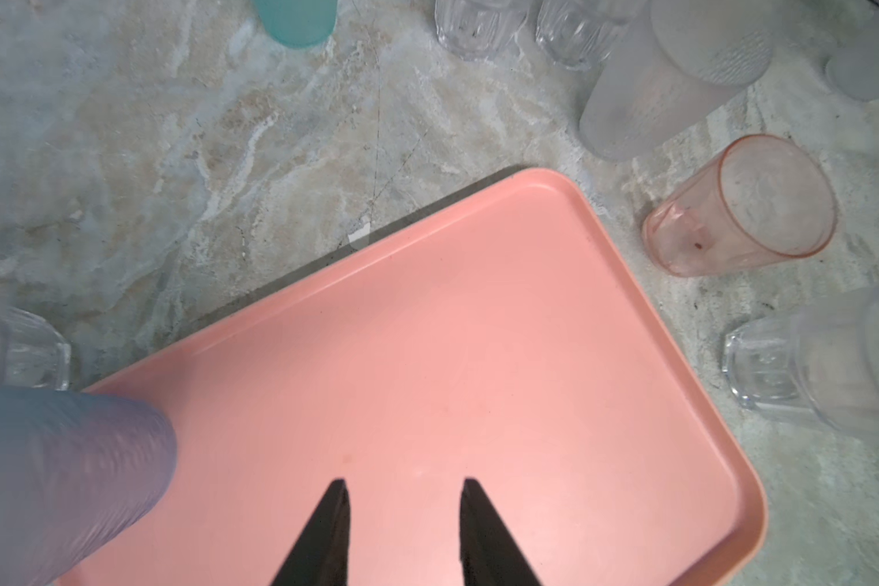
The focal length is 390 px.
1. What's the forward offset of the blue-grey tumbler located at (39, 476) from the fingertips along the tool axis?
2.0 cm
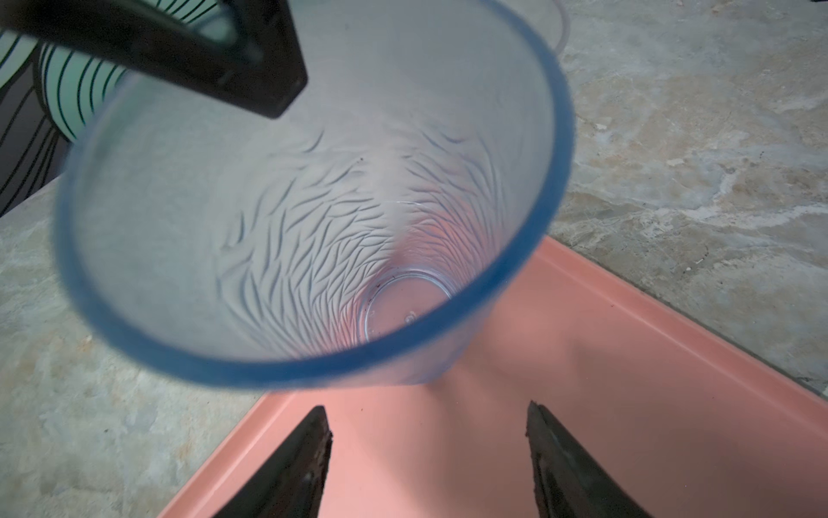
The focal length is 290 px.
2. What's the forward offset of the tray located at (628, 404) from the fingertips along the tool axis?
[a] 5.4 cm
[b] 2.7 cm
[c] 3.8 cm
c
